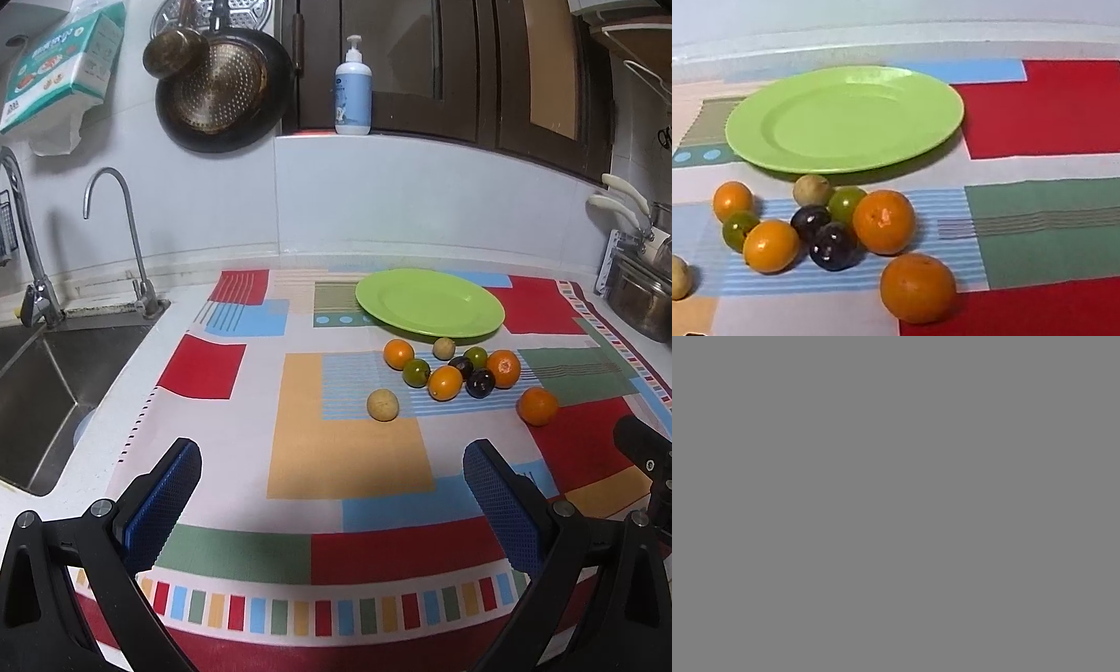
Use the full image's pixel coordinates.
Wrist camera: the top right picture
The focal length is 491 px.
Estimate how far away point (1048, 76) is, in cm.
53.0
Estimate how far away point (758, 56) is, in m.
0.52
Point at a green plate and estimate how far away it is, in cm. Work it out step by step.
Position in the image: (842, 118)
Opposite edges: (724, 134), (964, 104)
Span in pixels = √((964 - 724)² + (134 - 104)²) = 242 px
Actual span ≈ 22.0 cm
Depth = focal length × actual span / span in pixels = 491 × 22.0 / 242 = 44.6 cm
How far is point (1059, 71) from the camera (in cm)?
53.4
